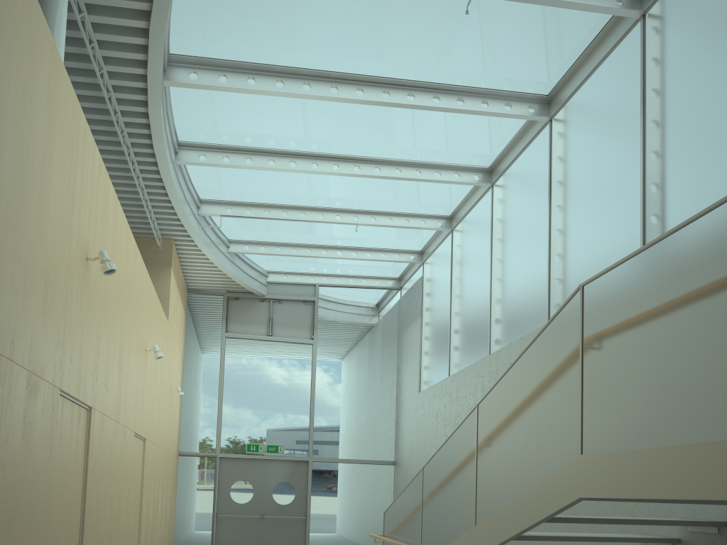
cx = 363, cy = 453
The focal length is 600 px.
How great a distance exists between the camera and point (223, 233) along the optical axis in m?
11.1

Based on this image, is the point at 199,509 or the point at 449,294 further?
the point at 199,509

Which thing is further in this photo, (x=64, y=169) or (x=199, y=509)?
(x=199, y=509)

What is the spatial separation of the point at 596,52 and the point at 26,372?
6426 mm

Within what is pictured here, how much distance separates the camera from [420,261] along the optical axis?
1225cm

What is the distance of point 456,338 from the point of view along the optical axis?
33.4ft

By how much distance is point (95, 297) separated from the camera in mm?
5031

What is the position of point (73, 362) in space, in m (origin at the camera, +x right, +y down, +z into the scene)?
(-2.15, -0.67, 4.47)

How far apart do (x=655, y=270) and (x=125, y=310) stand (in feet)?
17.1

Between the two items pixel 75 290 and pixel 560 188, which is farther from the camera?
pixel 560 188

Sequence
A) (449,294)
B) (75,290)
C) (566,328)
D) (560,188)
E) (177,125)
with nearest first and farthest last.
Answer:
(566,328) < (75,290) < (560,188) < (177,125) < (449,294)

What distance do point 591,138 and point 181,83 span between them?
4382mm

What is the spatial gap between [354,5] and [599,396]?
4.77 metres

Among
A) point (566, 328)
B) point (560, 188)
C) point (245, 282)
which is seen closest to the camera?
point (566, 328)

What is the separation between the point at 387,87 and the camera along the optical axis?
688cm

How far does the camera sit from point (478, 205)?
31.0 feet

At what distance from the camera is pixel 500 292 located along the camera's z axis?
848 centimetres

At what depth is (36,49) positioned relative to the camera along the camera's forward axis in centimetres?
342

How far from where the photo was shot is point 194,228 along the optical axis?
9.55m

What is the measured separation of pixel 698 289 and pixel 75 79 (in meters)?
6.12

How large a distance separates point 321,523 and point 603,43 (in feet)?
31.9

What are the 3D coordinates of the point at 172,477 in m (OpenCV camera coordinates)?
(-3.71, 0.49, 11.74)

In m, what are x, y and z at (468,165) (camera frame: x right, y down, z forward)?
(1.54, -4.19, 8.79)
